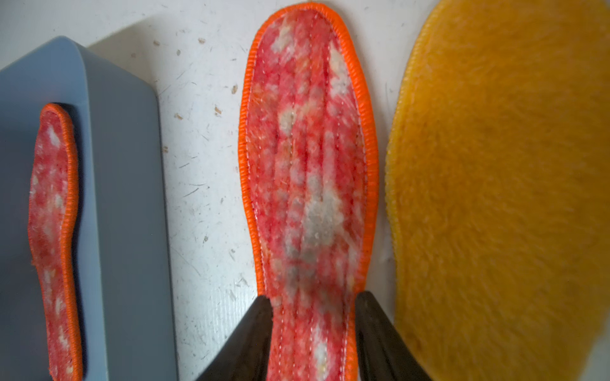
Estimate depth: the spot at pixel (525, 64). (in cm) About 7.6 centimetres.
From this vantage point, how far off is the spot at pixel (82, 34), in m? I'd say 0.178 metres.
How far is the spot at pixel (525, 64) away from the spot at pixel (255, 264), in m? Around 0.139 metres.
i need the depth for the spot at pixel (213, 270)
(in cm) Looks like 13.8 centimetres.
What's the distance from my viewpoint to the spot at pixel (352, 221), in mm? Depth: 97 millimetres.
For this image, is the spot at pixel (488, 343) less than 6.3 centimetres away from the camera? no
